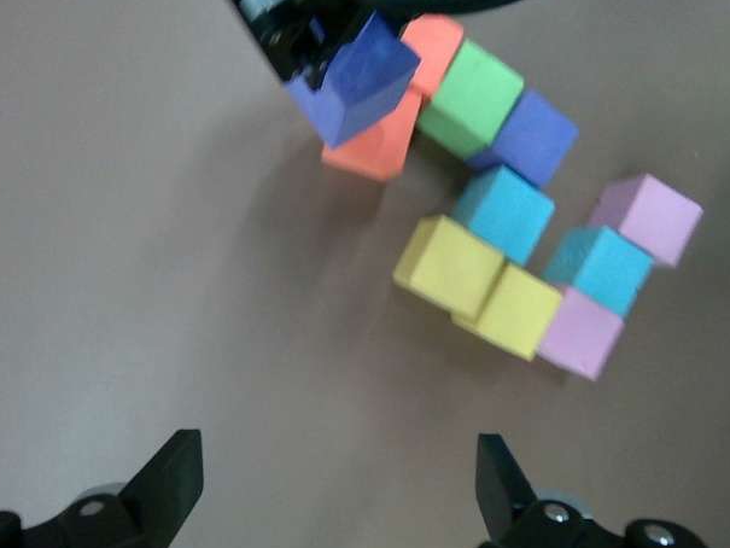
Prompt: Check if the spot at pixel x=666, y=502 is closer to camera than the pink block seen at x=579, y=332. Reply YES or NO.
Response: NO

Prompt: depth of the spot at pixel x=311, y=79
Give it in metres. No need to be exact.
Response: about 0.24 metres

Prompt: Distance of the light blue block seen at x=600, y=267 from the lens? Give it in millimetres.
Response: about 409 millimetres

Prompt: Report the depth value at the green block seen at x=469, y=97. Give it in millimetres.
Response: about 375 millimetres

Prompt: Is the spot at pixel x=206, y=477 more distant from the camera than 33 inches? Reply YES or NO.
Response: NO

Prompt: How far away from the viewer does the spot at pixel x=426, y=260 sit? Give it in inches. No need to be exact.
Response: about 15 inches

